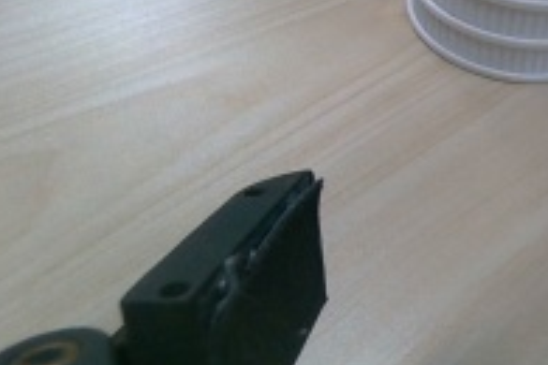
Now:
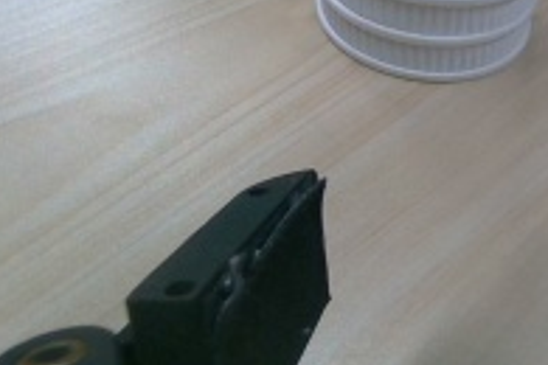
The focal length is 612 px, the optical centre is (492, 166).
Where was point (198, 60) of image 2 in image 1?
[299, 49]
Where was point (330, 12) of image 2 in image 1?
[421, 10]
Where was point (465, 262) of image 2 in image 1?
[542, 251]
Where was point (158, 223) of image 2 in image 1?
hidden
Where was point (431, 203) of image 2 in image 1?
[511, 194]
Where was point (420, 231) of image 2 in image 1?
[500, 219]
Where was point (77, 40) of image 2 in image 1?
[192, 25]
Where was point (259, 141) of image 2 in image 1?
[354, 127]
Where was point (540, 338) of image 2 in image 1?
out of view
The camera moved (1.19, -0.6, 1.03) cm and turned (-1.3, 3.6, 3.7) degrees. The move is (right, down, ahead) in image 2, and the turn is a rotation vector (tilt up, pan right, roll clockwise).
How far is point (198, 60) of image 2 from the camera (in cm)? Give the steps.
In image 1: (299, 49)
Lens distortion: small
Without the rotation = (299, 49) rotated by (1.3, -3.6, -3.7) degrees = (247, 46)
Parallax in x = 247 − 198 = 49 px
Pixels from centre = 247 − 492 = -245 px
Depth = (focal length × move right − pixels from centre × move ahead) ÷ parallax = (612 × 1.19 − (-245) × 1.03) ÷ 49 = (728.28 − (-252.35)) ÷ 49 = 980.63 ÷ 49 = 20.0 cm
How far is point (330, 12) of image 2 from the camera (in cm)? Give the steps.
In image 1: (421, 10)
Lens distortion: small
Without the rotation = (421, 10) rotated by (1.3, -3.6, -3.7) degrees = (371, 0)
Parallax in x = 371 − 330 = 41 px
Pixels from centre = 371 − 492 = -121 px
Depth = (focal length × move right − pixels from centre × move ahead) ÷ parallax = (612 × 1.19 − (-121) × 1.03) ÷ 41 = (728.28 − (-124.63)) ÷ 41 = 852.91 ÷ 41 = 20.8 cm
